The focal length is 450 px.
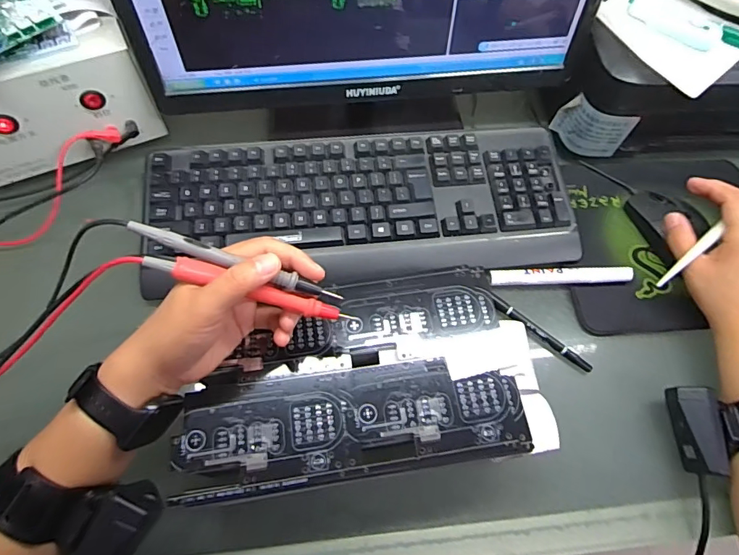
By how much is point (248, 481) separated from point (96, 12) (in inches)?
17.68

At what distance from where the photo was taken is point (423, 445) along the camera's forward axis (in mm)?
321

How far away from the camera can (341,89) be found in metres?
0.472

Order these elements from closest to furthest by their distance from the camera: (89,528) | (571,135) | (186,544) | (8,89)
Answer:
(89,528)
(186,544)
(8,89)
(571,135)

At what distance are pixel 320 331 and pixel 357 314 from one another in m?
0.033

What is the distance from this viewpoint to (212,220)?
17.60 inches

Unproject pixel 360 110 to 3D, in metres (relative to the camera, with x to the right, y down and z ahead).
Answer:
(-0.011, -0.206, 0.556)

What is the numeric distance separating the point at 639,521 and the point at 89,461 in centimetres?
42.1

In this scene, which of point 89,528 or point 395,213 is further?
point 395,213

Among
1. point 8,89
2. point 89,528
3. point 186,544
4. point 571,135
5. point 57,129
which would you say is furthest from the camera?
point 571,135

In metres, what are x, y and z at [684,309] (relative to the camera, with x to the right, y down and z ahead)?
(0.312, 0.032, 0.448)

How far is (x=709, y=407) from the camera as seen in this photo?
1.223 feet

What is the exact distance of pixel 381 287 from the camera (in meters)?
0.377

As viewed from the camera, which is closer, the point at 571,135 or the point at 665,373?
the point at 665,373

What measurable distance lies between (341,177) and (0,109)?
0.321m

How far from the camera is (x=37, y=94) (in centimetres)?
42.0

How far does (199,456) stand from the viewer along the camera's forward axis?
314 mm

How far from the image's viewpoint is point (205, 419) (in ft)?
1.063

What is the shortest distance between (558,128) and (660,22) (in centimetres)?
13.2

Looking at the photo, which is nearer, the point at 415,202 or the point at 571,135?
the point at 415,202

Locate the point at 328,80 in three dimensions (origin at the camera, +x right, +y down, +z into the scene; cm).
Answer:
(-4.2, -20.2, 46.4)

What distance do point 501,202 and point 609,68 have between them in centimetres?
16.7

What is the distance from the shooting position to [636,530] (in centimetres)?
37.3
